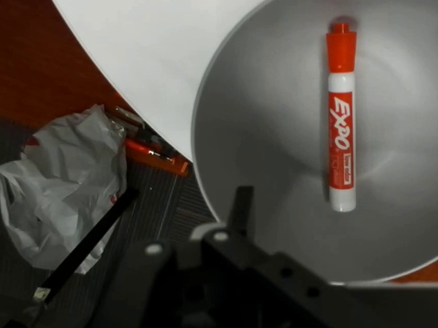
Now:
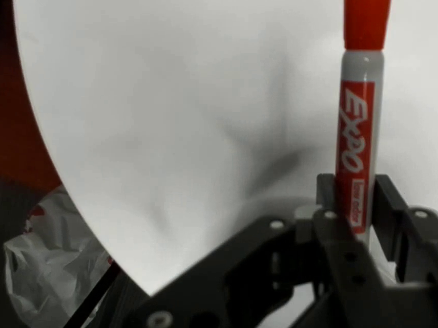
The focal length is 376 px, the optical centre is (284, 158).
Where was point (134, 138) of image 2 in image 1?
out of view
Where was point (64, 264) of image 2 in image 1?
[63, 196]
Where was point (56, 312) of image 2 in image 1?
[58, 252]
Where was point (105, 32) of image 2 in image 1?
out of view
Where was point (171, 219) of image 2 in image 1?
[177, 15]
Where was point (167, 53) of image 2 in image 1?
out of view
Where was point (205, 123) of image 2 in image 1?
out of view
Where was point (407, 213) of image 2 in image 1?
on the gripper
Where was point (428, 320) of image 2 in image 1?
on the gripper
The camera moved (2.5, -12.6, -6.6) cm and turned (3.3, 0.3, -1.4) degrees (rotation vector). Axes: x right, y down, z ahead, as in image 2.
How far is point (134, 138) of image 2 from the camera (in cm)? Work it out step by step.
Match in image 1: out of view, so can't triangulate
Estimated depth ≈ 28.2 cm
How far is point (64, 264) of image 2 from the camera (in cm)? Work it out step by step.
Match in image 1: (63, 196)
Lens distortion: small
Without the rotation = (63, 196) rotated by (-3.3, -0.3, 1.4) degrees = (58, 213)
Parallax in y = 213 - 264 = -51 px
Pixels from centre = 213 - 158 = 55 px
Depth = (focal length * move down - pixels from centre * move ahead) / parallax = (376 * (-12.6) - 55 * (-6.6)) / (-51) = (-4737.6 - (-363)) / (-51) = -4374.6 / (-51) = 85.8 cm
